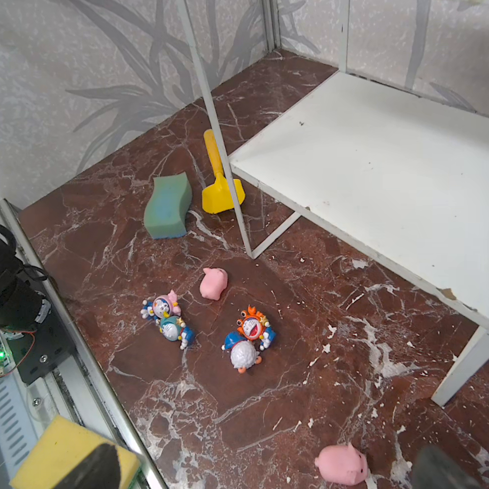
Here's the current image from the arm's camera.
Judged by actual dimensions rather than image size, the smaller of the green sponge and the pink pig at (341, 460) is the pink pig.
Left/right direction to push the green sponge to the pink pig: right.
If the yellow shovel were picked up and set down at the pink pig, it would have traveled across the image to the right.
Sliding the yellow shovel over to the pink pig would move it in the image in this vertical direction: down.
The way the green sponge must go, vertically in the frame, to land at the pink pig is down.
the depth move for the pink pig to reach the yellow shovel, relative to the camera, is farther
the depth move for the green sponge to reach the pink pig, relative to the camera, is closer
